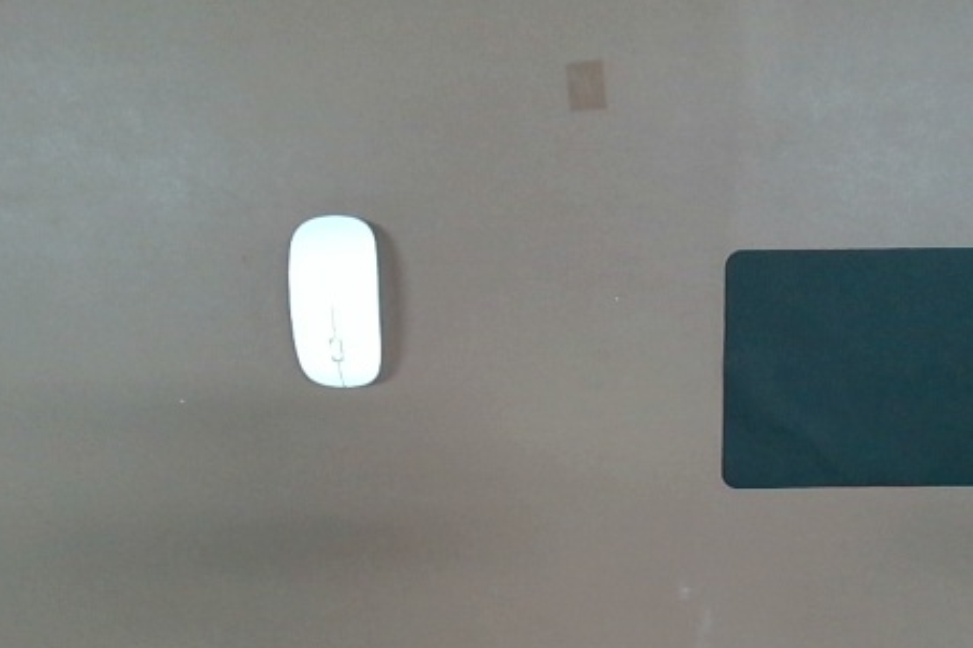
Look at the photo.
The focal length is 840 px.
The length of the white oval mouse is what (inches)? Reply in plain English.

The estimate for the length of the white oval mouse is 4.4in.

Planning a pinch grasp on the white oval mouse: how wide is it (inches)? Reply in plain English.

Width-wise, the white oval mouse comes in at 2.3in.

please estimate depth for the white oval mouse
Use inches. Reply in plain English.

The z-distance from the camera to the white oval mouse is 21.7in.

